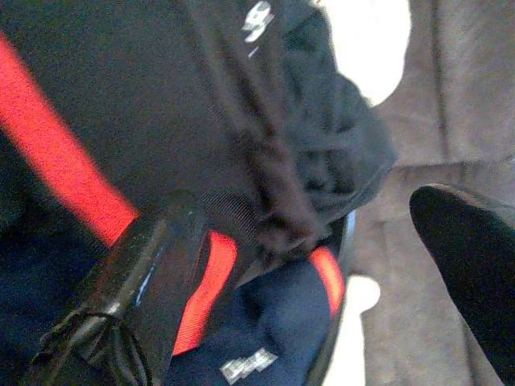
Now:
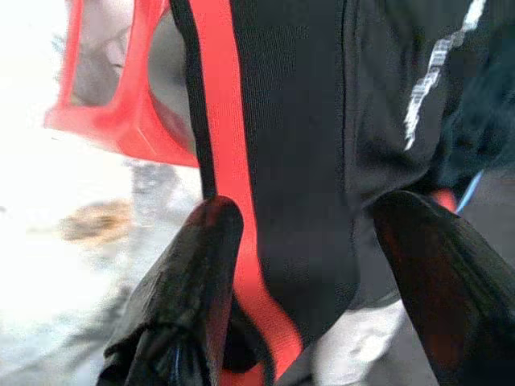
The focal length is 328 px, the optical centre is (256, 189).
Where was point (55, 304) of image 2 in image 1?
out of view
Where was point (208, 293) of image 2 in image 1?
on the gripper
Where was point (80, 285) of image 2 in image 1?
out of view
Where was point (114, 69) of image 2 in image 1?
out of view
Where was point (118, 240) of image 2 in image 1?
out of view
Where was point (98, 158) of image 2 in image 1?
out of view
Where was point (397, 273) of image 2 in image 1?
on the gripper
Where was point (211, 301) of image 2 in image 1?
on the gripper
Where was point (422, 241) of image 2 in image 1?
on the gripper
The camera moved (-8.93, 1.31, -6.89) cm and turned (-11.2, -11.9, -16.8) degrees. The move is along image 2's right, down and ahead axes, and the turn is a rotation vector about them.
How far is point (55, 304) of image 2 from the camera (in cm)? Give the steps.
In image 1: out of view, so can't triangulate
Depth by eye ~ 79.7 cm
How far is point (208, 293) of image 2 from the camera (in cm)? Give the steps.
In image 1: it moves with the camera, so can't triangulate
Depth by eye ~ 6.1 cm
